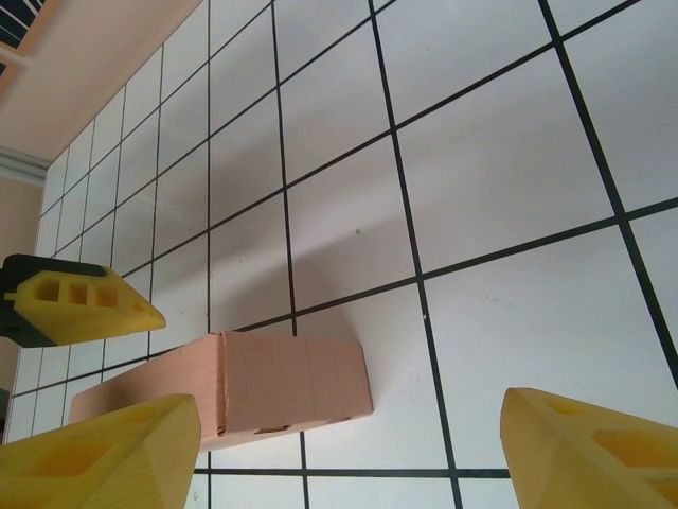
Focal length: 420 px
Tell me the distance from the viewpoint to the box at <286, 387>.
[A] 12.8 centimetres [B] 19.4 centimetres
B
Say which is nearer to the lens: the surface at <33, 190> or the surface at <328, 45>.
[A] the surface at <33, 190> [B] the surface at <328, 45>
B
distance from camera to the surface at <246, 217>?
[A] 35.0 centimetres [B] 20.4 centimetres
A
At what distance from the camera does the surface at <228, 410> appear?
[A] 16.6 centimetres [B] 41.7 centimetres [C] 10.5 centimetres [D] 26.3 centimetres
A
If I drew a straight line from the box at <286, 387> to the surface at <328, 45>, how long would it be?
[A] 26.5 centimetres [B] 52.7 centimetres [C] 6.7 centimetres [D] 13.3 centimetres
A
Check whether the distance from the camera to the surface at <337, 263> exceeds 70 centimetres.
[A] Yes [B] No
B
